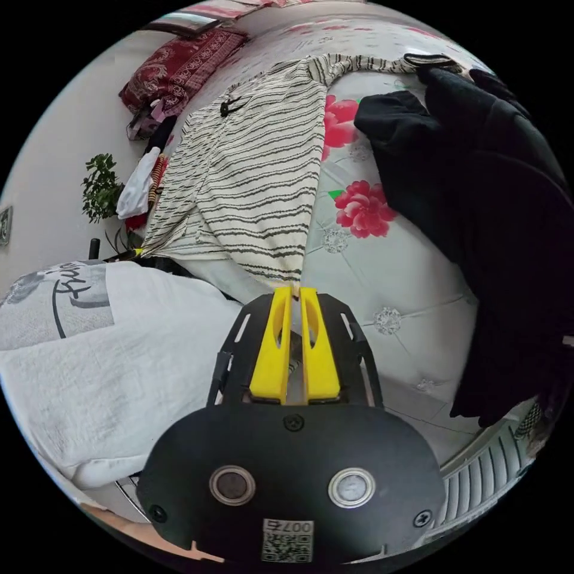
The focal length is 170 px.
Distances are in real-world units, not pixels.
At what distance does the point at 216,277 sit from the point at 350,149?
37.2 centimetres

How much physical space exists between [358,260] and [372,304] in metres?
0.07

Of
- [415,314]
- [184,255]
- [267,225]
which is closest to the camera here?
[415,314]

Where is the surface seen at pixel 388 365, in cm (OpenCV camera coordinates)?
(15.3, 10.8, 21.7)

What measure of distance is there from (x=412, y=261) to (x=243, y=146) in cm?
44.3

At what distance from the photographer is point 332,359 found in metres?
0.07

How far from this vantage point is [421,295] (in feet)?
0.63

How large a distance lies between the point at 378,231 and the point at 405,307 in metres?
0.11

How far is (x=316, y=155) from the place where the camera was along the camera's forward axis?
238 millimetres

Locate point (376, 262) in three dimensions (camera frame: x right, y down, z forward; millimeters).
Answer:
(127, -45, 221)

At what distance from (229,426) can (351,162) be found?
337mm

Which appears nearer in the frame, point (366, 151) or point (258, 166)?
point (366, 151)

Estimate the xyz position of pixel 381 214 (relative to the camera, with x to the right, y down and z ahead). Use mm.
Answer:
(137, -115, 211)

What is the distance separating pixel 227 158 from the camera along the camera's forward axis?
33.6 centimetres

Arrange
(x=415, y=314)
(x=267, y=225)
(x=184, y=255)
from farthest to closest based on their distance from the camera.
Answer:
(x=184, y=255) > (x=267, y=225) > (x=415, y=314)

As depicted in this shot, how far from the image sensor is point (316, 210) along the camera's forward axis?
255 mm

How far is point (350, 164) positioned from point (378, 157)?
49 mm

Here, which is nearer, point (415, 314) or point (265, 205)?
point (415, 314)

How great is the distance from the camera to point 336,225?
0.24m

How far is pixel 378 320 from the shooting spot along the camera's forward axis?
0.733 ft

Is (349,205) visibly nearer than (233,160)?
Yes

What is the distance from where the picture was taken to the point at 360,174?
216mm

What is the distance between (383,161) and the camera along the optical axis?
0.19 meters
